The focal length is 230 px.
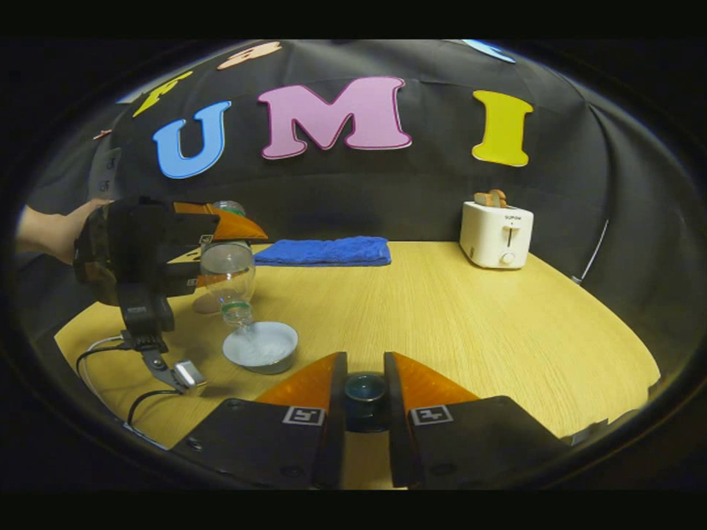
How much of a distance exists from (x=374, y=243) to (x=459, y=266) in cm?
21.8

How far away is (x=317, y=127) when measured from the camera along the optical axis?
0.42 meters

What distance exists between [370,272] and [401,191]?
0.859 feet

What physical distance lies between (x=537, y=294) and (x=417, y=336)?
275 millimetres

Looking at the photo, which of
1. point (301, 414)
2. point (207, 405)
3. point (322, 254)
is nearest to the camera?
point (301, 414)

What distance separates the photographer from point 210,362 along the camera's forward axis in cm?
20.4

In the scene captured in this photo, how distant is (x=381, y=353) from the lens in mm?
227

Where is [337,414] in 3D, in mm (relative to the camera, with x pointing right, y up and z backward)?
(-7, -66, -69)

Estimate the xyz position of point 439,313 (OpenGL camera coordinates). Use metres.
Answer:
(0.120, -0.075, -0.291)

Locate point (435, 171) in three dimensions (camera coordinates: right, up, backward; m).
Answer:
(0.200, 0.272, -0.481)

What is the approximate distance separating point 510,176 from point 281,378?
0.70 m

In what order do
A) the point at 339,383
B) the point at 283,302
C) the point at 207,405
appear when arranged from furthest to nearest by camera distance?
the point at 283,302
the point at 207,405
the point at 339,383

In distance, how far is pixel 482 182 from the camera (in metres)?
0.47

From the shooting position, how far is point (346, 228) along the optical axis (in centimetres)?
60.8

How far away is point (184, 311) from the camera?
1.051ft

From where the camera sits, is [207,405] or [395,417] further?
[207,405]

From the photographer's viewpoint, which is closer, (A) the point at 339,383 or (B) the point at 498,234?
(A) the point at 339,383

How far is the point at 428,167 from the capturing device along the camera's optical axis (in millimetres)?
478

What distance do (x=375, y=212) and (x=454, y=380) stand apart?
494 millimetres

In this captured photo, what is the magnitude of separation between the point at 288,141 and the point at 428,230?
0.47 meters

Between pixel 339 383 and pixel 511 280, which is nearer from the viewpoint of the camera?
pixel 339 383

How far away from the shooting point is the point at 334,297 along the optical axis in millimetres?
358

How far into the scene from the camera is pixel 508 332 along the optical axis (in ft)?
0.74
